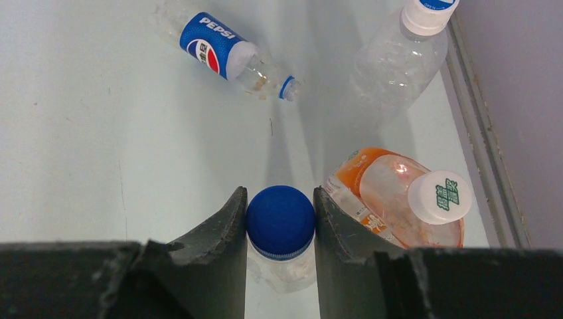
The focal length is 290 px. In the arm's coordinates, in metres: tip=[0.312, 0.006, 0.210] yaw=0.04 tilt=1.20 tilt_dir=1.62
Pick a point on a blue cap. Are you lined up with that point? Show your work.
Blue cap: at (280, 212)
Going straight down, the gripper lands at: (282, 194)
Offset right in the image: about 0.000 m
Offset up in the image: about -0.013 m
Image right, in the arm's axes = (cos(yaw), sin(yaw)) = (cos(0.04), sin(0.04)) = (0.999, 0.040)
Image up, in the arm's axes = (-sin(yaw), cos(yaw)) = (-0.040, 0.999)
Move = offset right * image right + offset up * image up = 0.000 * (0.999, 0.040) + (-0.013) * (-0.040, 0.999) = (0.001, -0.013) m
New position = tip + move = (0.312, 0.006) + (0.001, -0.013) = (0.313, -0.007) m
Distance to move = sqrt(0.001^2 + (-0.013)^2) = 0.013 m
Lined up (within 0.02 m)? 0.013 < 0.02, so yes
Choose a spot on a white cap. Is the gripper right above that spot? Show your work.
White cap: at (427, 13)
Going straight down, the gripper lands at: (282, 194)
Offset right in the image: about 0.095 m
Offset up in the image: about 0.118 m
Image right, in the arm's axes = (cos(yaw), sin(yaw)) = (cos(0.04), sin(0.04)) = (0.999, 0.040)
Image up, in the arm's axes = (-sin(yaw), cos(yaw)) = (-0.040, 0.999)
Move = offset right * image right + offset up * image up = 0.095 * (0.999, 0.040) + 0.118 * (-0.040, 0.999) = (0.090, 0.122) m
New position = tip + move = (0.312, 0.006) + (0.090, 0.122) = (0.402, 0.128) m
Distance to move = sqrt(0.090^2 + 0.122^2) = 0.152 m
Lined up (within 0.02 m)? 0.152 >= 0.02, so no
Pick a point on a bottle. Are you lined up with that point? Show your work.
Bottle: at (196, 33)
Going straight down, the gripper lands at: (282, 194)
Offset right in the image: about -0.117 m
Offset up in the image: about 0.239 m
Image right, in the arm's axes = (cos(yaw), sin(yaw)) = (cos(0.04), sin(0.04)) = (0.999, 0.040)
Image up, in the arm's axes = (-sin(yaw), cos(yaw)) = (-0.040, 0.999)
Move = offset right * image right + offset up * image up = -0.117 * (0.999, 0.040) + 0.239 * (-0.040, 0.999) = (-0.126, 0.234) m
New position = tip + move = (0.312, 0.006) + (-0.126, 0.234) = (0.186, 0.240) m
Distance to move = sqrt((-0.126)^2 + 0.234^2) = 0.266 m
Lined up (within 0.02 m)? 0.266 >= 0.02, so no
